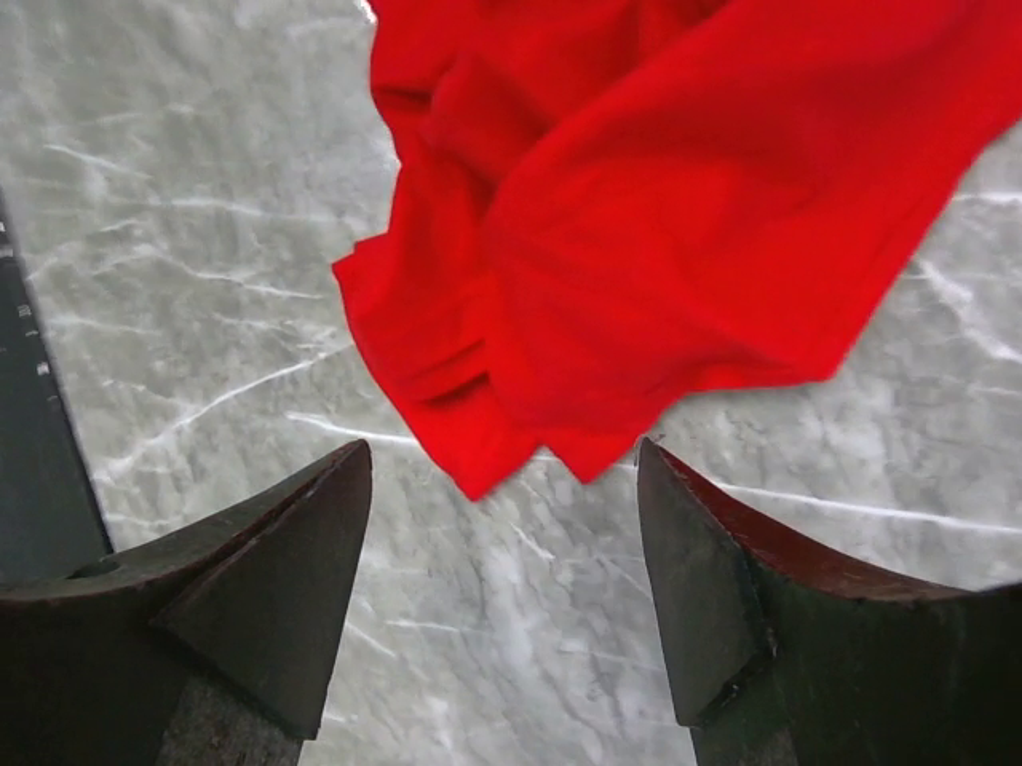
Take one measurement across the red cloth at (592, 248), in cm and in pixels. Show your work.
Actual size: about 18.6 cm
Opposite edges: (355, 248), (912, 248)
Size in the image = 912 - 355 = 557 px
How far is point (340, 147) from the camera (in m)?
0.236
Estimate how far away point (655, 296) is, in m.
0.164
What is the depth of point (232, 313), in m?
0.254
